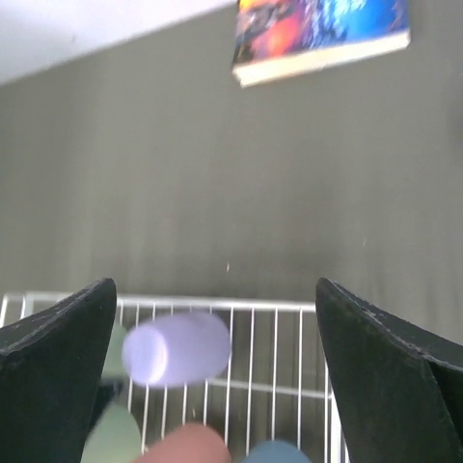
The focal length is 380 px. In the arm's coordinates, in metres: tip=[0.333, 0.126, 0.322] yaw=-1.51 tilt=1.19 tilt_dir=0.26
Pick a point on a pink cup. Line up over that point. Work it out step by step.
Pink cup: pixel (193, 443)
Going straight down, the gripper lands at: (340, 320)
Offset right in the picture ≈ -0.138 m
Offset up in the picture ≈ -0.120 m
Picture right, in the arm's axes = (cos(yaw), sin(yaw)) = (cos(-1.51), sin(-1.51)) = (0.061, -0.998)
Picture up, in the arm's axes = (-sin(yaw), cos(yaw)) = (0.998, 0.061)
Move = offset right · picture right + offset up · picture up = -0.138 · (0.061, -0.998) + (-0.120) · (0.998, 0.061) = (-0.128, 0.130) m
Goal = tip + move = (0.333, 0.126) + (-0.128, 0.130) = (0.205, 0.256) m
Length of the move = √((-0.128)² + 0.130²) = 0.182 m
Already lined up (within 0.02 m)? 0.182 ≥ 0.02, so no
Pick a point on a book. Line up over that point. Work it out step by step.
Book: pixel (285, 38)
Going straight down, the gripper lands at: (340, 320)
Offset right in the picture ≈ -0.034 m
Offset up in the picture ≈ 0.354 m
Picture right, in the arm's axes = (cos(yaw), sin(yaw)) = (cos(-1.51), sin(-1.51)) = (0.061, -0.998)
Picture up, in the arm's axes = (-sin(yaw), cos(yaw)) = (0.998, 0.061)
Move = offset right · picture right + offset up · picture up = -0.034 · (0.061, -0.998) + 0.354 · (0.998, 0.061) = (0.351, 0.056) m
Goal = tip + move = (0.333, 0.126) + (0.351, 0.056) = (0.684, 0.182) m
Length of the move = √(0.351² + 0.056²) = 0.355 m
Already lined up (within 0.02 m)? 0.355 ≥ 0.02, so no
